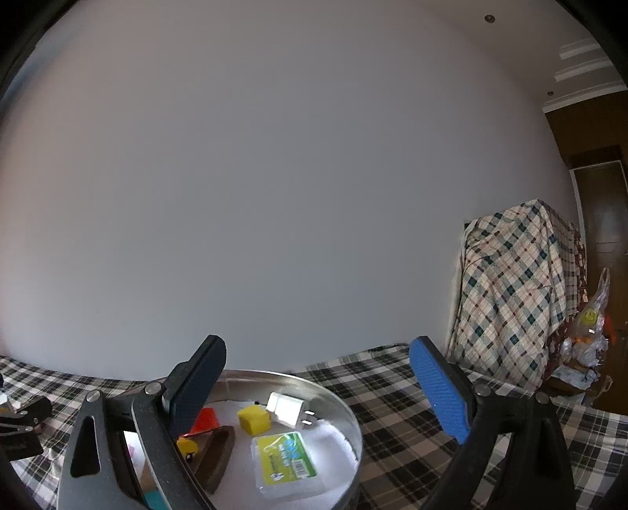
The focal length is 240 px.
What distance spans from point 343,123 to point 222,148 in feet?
0.852

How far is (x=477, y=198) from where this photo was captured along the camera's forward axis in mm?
621

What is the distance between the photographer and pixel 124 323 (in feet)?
1.089

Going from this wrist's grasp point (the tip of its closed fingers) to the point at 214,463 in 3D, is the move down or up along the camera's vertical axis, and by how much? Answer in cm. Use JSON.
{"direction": "down", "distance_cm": 14.4}

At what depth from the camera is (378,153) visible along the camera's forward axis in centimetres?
48.7

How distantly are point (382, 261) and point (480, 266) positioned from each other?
298 millimetres

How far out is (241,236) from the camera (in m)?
0.404

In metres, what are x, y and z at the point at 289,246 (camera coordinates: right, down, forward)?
(-0.048, -0.043, 0.433)

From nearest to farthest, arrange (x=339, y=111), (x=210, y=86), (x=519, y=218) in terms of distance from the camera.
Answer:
(x=210, y=86) → (x=339, y=111) → (x=519, y=218)

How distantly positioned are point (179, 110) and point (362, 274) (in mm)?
507

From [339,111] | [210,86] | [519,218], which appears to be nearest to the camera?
[210,86]

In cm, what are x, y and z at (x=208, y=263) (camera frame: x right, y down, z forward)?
(-18.6, -1.3, 38.6)

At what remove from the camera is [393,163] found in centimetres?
50.2

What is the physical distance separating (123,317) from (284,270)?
0.325m

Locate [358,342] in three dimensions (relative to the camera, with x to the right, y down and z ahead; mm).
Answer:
(89, 150, 485)

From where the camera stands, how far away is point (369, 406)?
0.967ft

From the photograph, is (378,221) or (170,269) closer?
(170,269)

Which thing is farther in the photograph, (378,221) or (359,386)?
(378,221)

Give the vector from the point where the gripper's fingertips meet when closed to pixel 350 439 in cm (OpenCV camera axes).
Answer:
(3.3, 13.1, 6.6)

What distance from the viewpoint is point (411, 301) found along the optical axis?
0.529 m

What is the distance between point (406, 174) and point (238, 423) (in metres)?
0.590

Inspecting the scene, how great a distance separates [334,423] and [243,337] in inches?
9.46

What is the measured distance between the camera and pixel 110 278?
0.324 metres

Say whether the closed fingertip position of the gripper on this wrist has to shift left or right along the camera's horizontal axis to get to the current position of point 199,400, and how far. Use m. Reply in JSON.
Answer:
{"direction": "left", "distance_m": 0.045}

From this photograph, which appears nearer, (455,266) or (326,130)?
(326,130)

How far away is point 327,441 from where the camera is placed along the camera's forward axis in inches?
8.29

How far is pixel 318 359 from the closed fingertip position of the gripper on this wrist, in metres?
0.356
